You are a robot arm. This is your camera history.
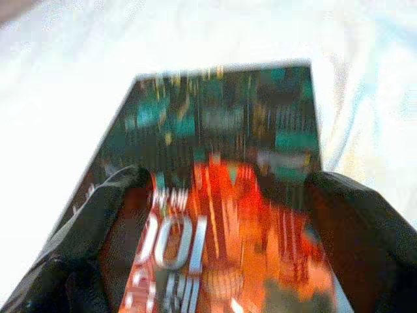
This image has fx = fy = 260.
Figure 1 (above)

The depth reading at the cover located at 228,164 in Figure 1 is 0.16m.
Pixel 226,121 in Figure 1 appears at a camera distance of 0.18m.
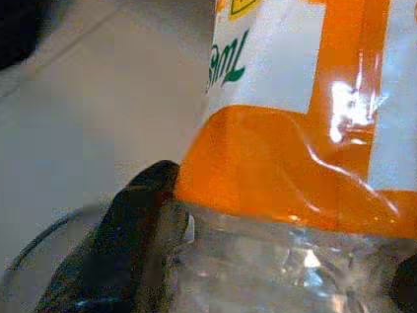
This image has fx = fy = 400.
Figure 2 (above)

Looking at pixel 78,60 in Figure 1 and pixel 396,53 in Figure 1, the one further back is pixel 78,60 in Figure 1.
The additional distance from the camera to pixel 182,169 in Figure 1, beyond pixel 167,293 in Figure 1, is 0.04m.
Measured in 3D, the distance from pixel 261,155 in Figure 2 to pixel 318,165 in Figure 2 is 0.01m.
